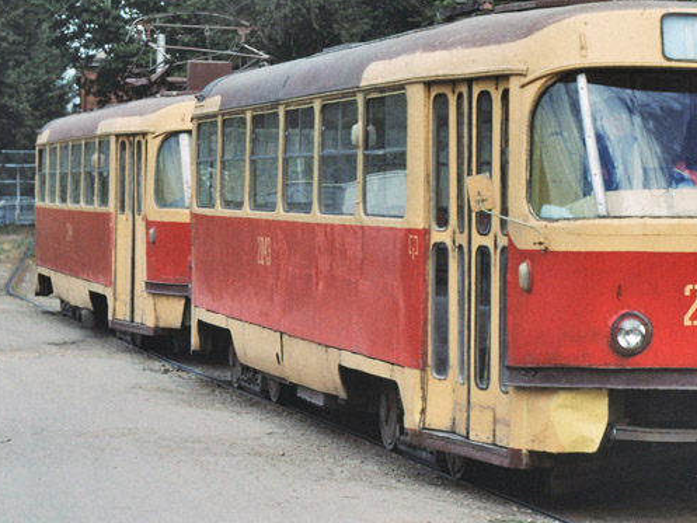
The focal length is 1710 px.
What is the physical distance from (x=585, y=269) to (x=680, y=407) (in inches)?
39.7

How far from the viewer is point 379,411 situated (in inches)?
533

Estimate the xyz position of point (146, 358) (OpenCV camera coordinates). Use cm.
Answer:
(-242, 116, 2110)

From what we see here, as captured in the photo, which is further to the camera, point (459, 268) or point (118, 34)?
point (118, 34)

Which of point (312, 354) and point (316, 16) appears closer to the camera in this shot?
point (312, 354)

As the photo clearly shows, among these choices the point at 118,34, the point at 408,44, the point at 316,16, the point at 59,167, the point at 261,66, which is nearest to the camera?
the point at 408,44

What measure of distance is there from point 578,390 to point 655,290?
2.34 feet

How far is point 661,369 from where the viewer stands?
958 cm

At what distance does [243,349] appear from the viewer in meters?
16.3

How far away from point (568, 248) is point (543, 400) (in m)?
0.88

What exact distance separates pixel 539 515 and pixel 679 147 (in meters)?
2.39

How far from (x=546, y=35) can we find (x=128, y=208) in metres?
12.3

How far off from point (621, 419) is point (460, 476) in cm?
214

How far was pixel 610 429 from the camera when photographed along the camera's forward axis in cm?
968

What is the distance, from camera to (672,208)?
9602mm

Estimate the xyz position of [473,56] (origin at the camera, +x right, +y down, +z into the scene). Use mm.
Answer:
(767, -1264, 10525)

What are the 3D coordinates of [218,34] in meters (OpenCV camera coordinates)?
(-4.09, -7.15, 54.34)

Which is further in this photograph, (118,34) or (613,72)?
(118,34)

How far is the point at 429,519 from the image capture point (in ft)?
33.1

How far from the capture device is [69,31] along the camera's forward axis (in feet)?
236

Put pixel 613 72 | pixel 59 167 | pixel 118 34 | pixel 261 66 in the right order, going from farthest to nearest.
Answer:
pixel 118 34 → pixel 59 167 → pixel 261 66 → pixel 613 72

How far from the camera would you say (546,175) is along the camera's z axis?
32.1 feet

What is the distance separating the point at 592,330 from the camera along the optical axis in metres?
9.56
